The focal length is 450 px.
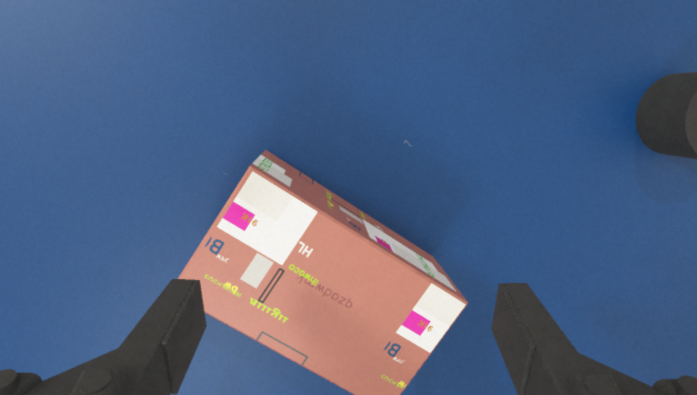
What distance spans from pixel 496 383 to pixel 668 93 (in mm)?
136

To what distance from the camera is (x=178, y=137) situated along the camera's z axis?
0.554ft

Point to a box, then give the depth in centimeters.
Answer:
[323, 283], 13.8 centimeters

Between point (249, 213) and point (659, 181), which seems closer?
point (249, 213)

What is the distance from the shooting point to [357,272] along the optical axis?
0.138 meters

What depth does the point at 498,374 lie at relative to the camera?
20.0cm

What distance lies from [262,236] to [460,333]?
0.106 meters

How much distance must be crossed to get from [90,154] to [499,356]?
18.4 cm

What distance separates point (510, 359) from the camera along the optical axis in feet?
0.312

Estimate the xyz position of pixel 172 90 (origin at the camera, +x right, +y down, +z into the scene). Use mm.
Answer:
(-64, -39, 165)

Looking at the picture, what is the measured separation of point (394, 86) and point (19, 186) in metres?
0.143

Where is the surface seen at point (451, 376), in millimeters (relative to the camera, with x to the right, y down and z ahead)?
(45, 78, 199)

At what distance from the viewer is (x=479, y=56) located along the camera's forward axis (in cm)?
17.0

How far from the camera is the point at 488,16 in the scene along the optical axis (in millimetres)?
168

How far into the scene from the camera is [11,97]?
16.2cm

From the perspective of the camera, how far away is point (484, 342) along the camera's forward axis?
0.196 m
